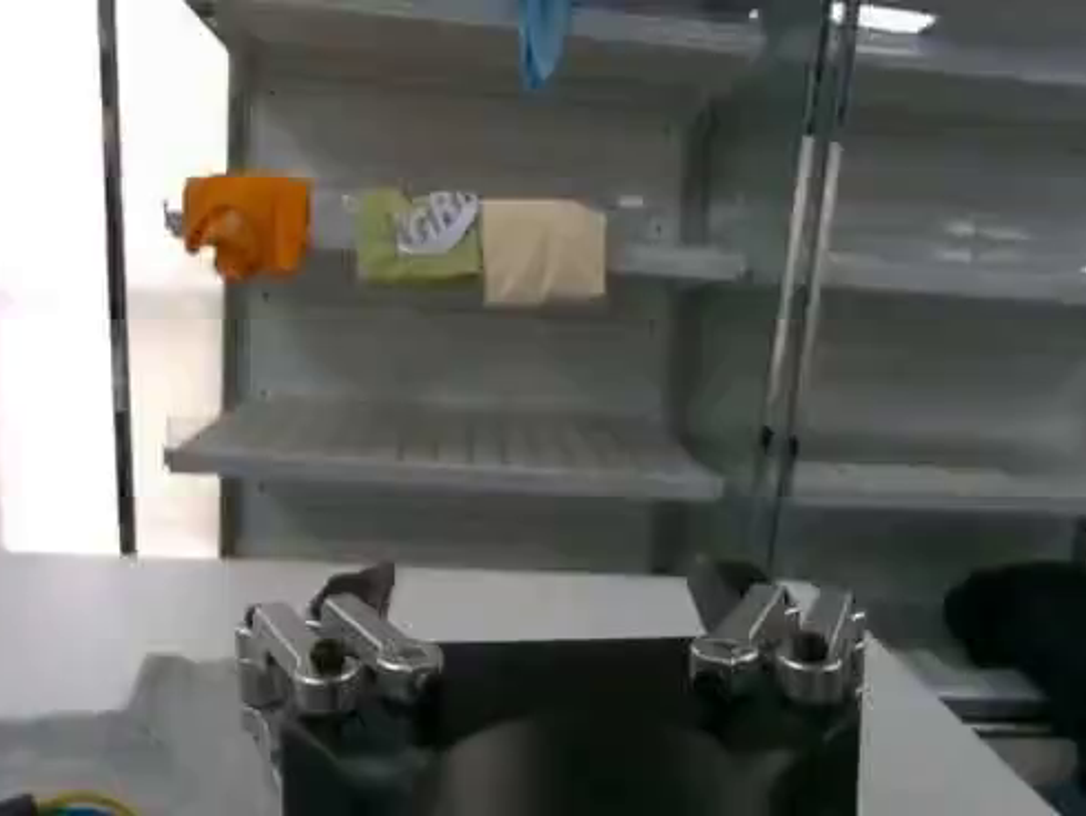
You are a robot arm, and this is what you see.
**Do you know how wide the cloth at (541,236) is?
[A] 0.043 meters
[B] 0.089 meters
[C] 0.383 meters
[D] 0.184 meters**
D

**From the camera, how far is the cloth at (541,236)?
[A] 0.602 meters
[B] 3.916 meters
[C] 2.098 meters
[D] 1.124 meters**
D

